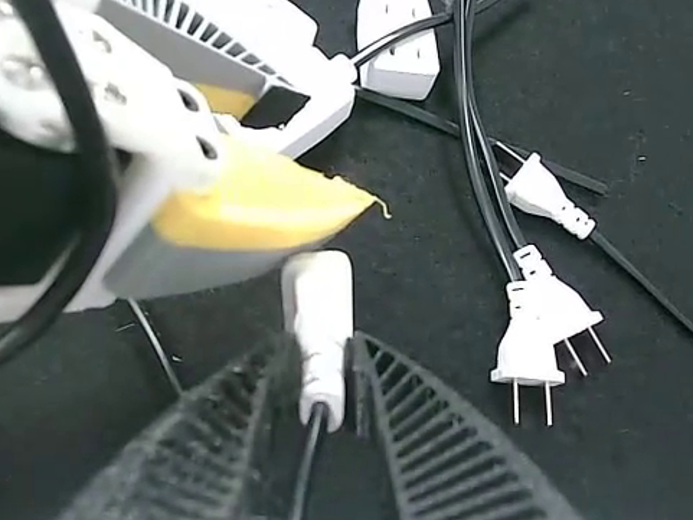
Between the spot at pixel column 241, row 474 and the spot at pixel column 481, row 173, the object deeper in the scene is the spot at pixel column 481, row 173.
From the spot at pixel column 264, row 110 to the white moulded plug at column 319, row 311 it is 6.0 cm.
For the white moulded plug at column 319, row 311 versus the spot at pixel column 264, row 110, closer to the camera is the white moulded plug at column 319, row 311.
Along the camera's viewing axis, the spot at pixel column 588, row 212 is 27.4 cm out.
